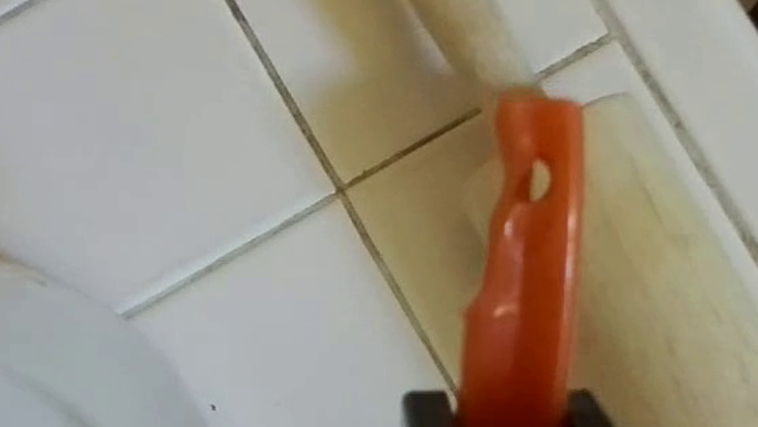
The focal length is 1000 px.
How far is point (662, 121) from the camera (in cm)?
32.4
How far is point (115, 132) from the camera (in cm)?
33.9
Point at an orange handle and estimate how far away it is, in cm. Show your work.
Pixel: (519, 323)
Opposite edges: (464, 333), (571, 344)
Span in pixels = sqrt((571 - 464)**2 + (344 - 333)**2) = 108 px
Actual span ~ 1.7 cm
Depth = focal length * actual span / span in pixels = 1000 * 1.7 / 108 = 15.7 cm
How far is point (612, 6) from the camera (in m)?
0.329
